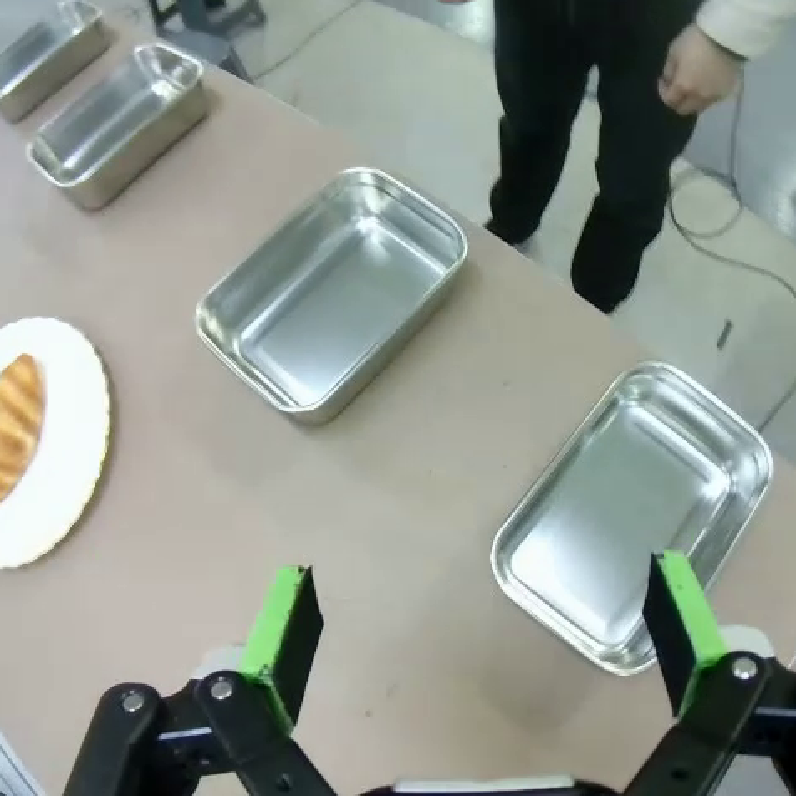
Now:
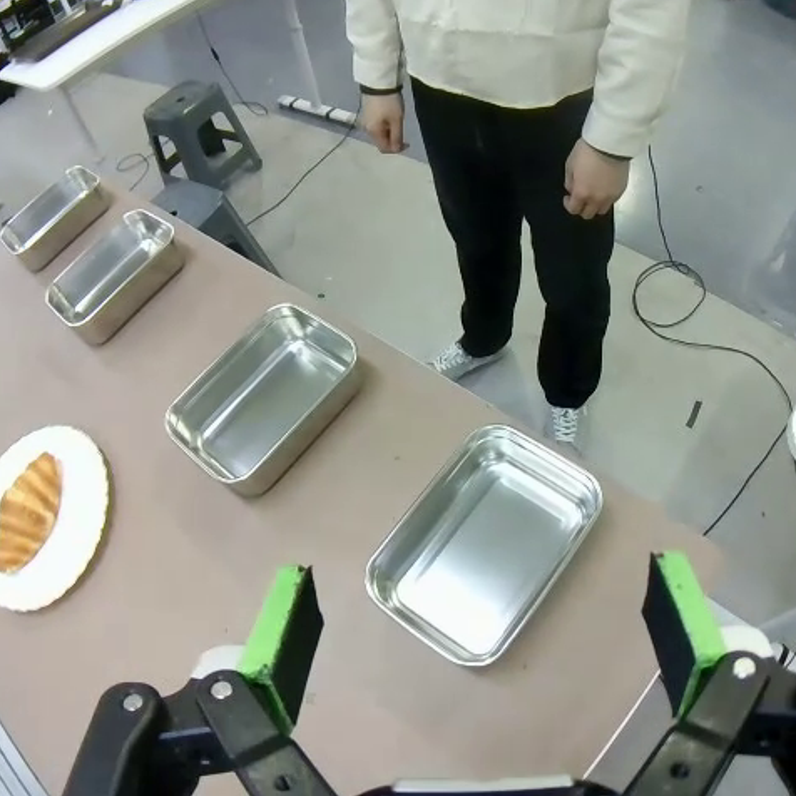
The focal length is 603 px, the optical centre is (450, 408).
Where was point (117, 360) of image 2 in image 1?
[120, 230]
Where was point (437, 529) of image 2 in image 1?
[559, 486]
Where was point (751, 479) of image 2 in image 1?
[774, 409]
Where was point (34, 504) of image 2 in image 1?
[9, 425]
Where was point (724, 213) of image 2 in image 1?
[765, 129]
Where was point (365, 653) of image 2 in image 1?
[466, 640]
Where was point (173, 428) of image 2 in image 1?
[205, 328]
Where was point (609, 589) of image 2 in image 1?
[750, 568]
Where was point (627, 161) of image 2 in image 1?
[743, 62]
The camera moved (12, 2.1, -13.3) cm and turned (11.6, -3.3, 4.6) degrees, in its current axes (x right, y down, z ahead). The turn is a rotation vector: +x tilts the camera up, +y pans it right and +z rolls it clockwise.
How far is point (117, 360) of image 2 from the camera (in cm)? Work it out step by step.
Match in image 1: (120, 230)
Lens distortion: too large to triangulate
Depth ≈ 66.8 cm
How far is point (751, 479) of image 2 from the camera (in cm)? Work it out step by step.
Match in image 1: (774, 409)
Lens distortion: too large to triangulate
Depth ≈ 144.3 cm
